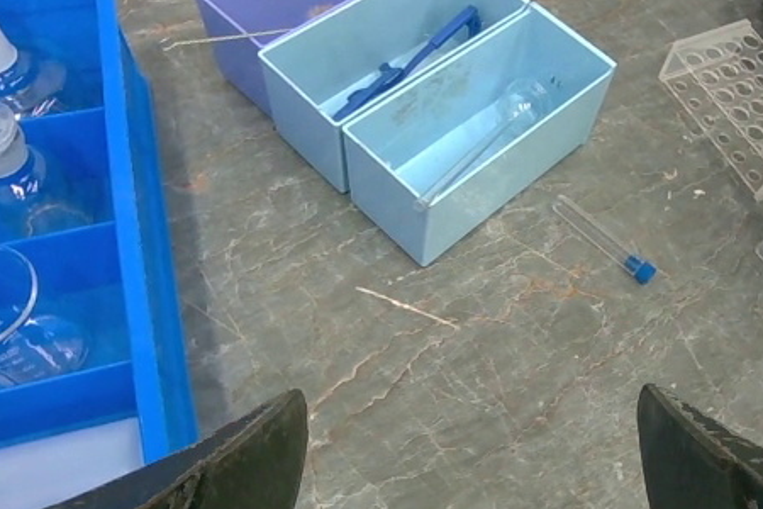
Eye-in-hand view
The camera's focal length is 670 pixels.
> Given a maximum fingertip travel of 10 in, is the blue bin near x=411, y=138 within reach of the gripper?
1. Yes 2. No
2
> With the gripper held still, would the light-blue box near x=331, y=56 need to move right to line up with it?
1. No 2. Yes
2
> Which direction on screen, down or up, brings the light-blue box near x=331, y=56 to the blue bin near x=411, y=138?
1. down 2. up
1
